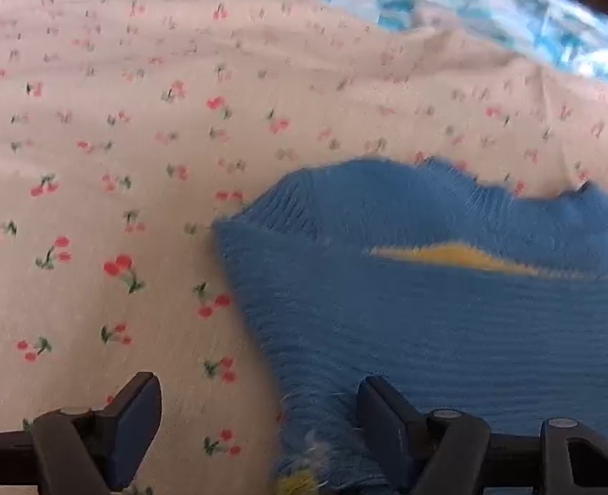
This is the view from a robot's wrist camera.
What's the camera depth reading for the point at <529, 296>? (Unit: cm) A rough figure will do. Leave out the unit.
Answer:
20
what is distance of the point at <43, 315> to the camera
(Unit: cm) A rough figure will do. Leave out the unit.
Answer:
18
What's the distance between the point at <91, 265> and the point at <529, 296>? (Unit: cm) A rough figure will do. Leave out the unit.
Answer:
18
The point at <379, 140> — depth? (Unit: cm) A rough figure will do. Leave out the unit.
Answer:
33
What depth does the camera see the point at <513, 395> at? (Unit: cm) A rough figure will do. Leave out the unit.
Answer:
17
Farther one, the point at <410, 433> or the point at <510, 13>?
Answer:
point at <510, 13>
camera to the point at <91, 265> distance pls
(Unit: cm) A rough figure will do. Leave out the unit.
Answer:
20
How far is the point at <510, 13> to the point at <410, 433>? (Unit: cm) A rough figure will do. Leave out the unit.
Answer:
68
